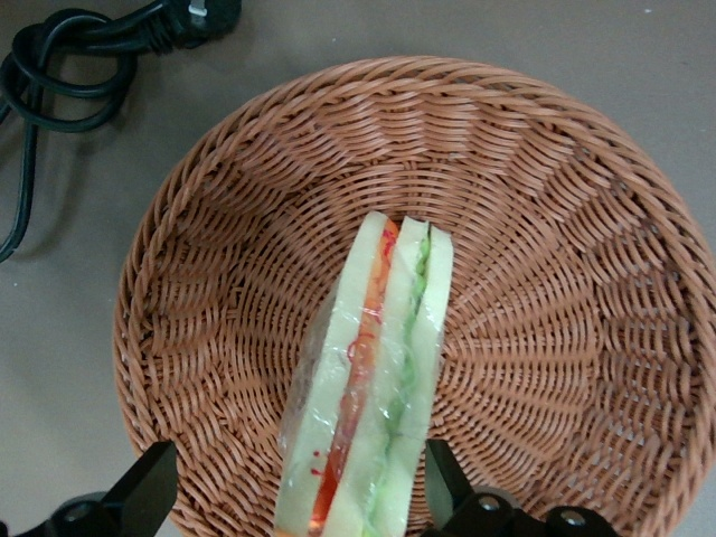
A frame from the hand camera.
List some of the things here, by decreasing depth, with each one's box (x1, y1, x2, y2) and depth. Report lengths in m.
brown wicker basket: [114, 57, 716, 537], 0.241 m
black power cord: [0, 0, 242, 263], 0.232 m
wrapped sandwich: [275, 213, 453, 537], 0.174 m

